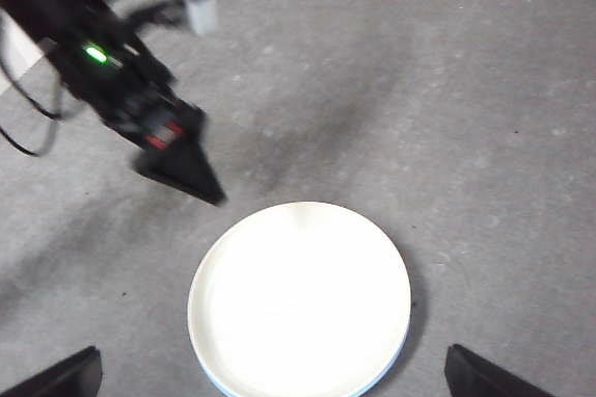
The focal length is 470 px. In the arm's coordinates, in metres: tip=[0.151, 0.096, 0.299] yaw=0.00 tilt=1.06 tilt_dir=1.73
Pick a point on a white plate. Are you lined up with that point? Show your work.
White plate: pixel (301, 301)
Spot straight below the gripper: below the picture
Gap right in the picture ≈ -0.044 m
Gap up in the picture ≈ 0.185 m
Picture right, in the arm's axes = (cos(yaw), sin(yaw)) = (cos(0.00), sin(0.00)) = (1.000, 0.000)
Picture up, in the arm's axes = (-sin(yaw), cos(yaw)) = (0.000, 1.000)
Move = gap right × picture right + gap up × picture up = -0.044 × (1.000, 0.000) + 0.185 × (0.000, 1.000) = (-0.044, 0.185) m
New position = tip + move = (0.151, 0.096) + (-0.044, 0.185) = (0.107, 0.281) m
Length of the move = √((-0.044)² + 0.185²) = 0.190 m
Lined up (within 0.02 m)? 0.190 ≥ 0.02, so no
